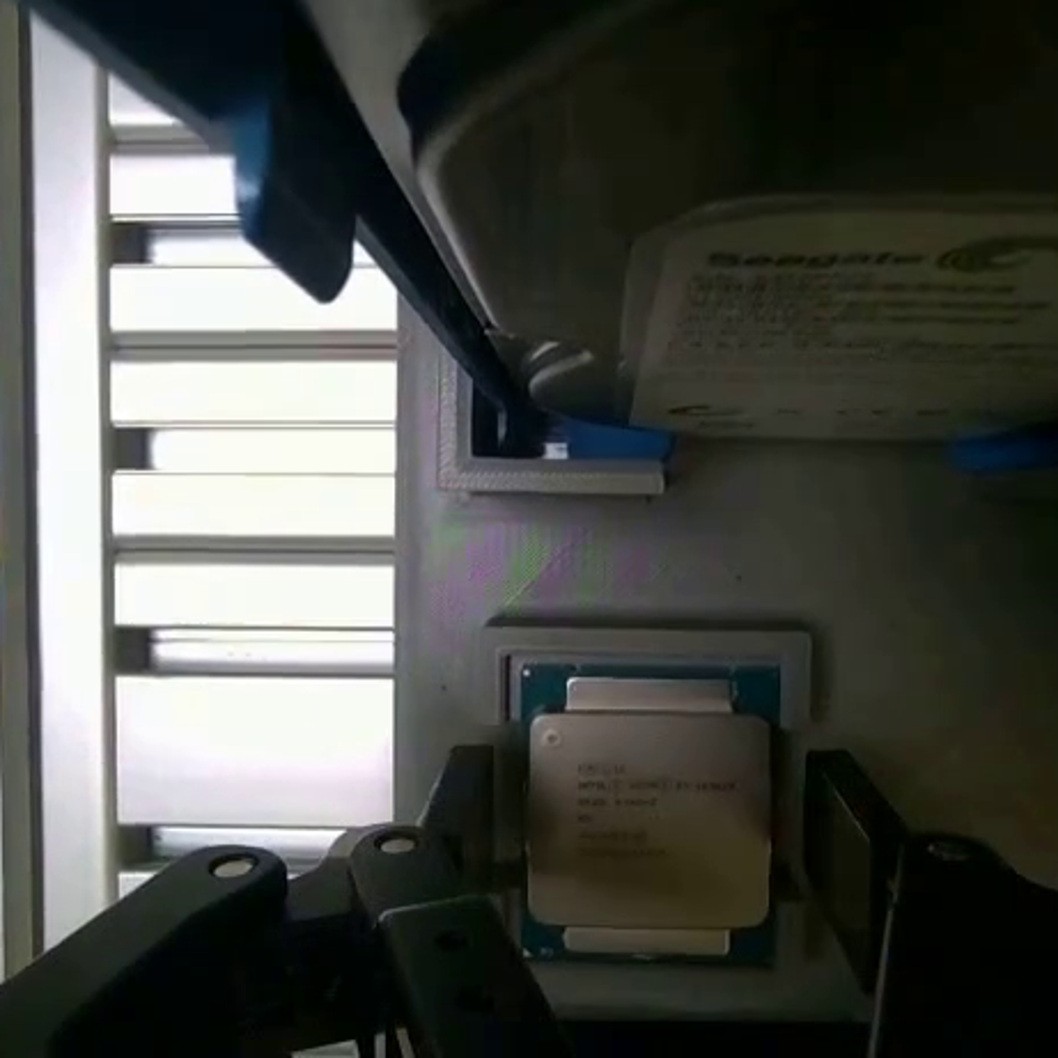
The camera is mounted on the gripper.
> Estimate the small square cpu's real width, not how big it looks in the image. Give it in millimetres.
Approx. 42mm
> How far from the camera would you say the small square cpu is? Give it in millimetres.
Approx. 155mm
